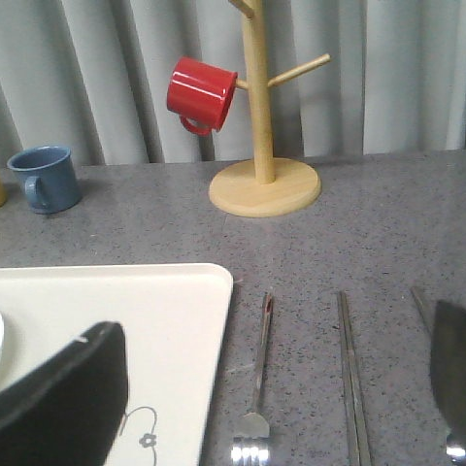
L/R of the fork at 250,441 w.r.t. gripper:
left
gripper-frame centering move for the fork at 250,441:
1.9 cm to the left and 18.6 cm down
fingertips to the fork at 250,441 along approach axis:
15.8 cm
